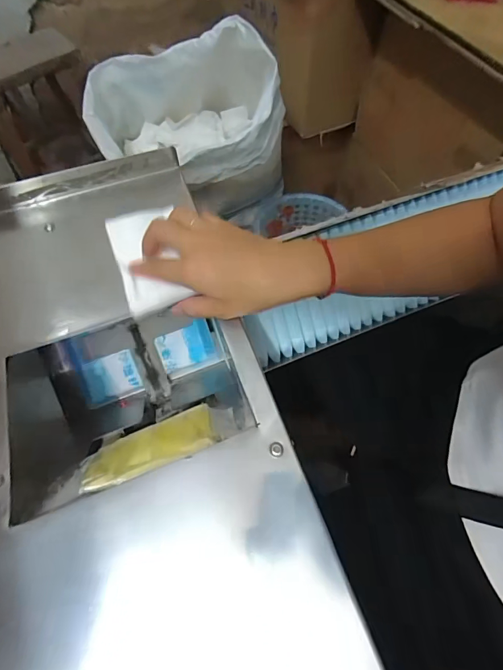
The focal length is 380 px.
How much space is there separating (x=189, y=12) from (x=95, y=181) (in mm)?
1397

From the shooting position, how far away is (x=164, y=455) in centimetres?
30.3

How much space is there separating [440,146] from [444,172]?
6.5 cm

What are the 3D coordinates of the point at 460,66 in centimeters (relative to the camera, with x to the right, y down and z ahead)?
(38.3, -49.8, 61.8)

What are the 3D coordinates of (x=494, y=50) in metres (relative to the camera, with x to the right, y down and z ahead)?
(0.335, -0.395, 0.459)

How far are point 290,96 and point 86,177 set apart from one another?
861 millimetres

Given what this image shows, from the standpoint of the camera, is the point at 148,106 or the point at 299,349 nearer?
the point at 299,349

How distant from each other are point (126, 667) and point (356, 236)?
54.8 cm

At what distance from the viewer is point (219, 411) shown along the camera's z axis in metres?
0.354

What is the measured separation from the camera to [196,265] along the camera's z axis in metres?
0.292

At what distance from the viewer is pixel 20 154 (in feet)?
4.019

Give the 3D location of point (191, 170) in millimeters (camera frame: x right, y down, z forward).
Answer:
(-109, -309, 654)

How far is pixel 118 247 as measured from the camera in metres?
0.348

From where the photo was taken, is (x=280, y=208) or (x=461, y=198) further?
(x=280, y=208)

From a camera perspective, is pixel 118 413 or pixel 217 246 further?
pixel 118 413

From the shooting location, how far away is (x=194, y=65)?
70.0 centimetres

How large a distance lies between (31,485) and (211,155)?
535mm

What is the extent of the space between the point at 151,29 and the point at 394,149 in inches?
43.48

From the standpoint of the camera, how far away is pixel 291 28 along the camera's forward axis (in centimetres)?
73.9

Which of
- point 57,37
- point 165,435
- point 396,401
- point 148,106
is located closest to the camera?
point 165,435

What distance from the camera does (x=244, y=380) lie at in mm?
311

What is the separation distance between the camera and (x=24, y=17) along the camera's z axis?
1.068m

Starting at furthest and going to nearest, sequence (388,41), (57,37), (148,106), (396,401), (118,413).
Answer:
(57,37) > (148,106) > (388,41) > (118,413) > (396,401)
